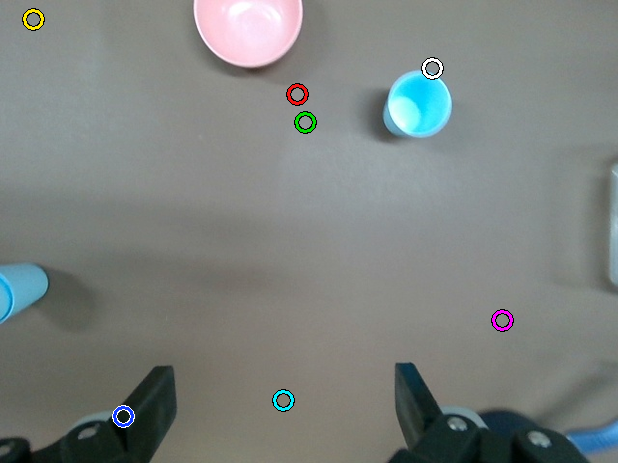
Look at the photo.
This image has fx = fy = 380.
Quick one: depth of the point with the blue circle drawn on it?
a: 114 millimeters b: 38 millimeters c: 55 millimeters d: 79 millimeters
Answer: a: 114 millimeters
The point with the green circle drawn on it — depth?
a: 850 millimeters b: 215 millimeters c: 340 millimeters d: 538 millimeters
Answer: d: 538 millimeters
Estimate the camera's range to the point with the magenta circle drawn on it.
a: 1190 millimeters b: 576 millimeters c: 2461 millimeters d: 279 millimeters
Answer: b: 576 millimeters
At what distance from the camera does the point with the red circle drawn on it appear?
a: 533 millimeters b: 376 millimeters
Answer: a: 533 millimeters
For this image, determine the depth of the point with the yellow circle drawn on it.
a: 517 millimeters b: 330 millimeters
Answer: a: 517 millimeters
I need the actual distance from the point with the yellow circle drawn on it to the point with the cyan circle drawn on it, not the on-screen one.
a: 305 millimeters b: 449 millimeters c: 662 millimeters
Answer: c: 662 millimeters
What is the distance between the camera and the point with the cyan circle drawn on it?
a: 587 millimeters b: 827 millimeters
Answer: a: 587 millimeters
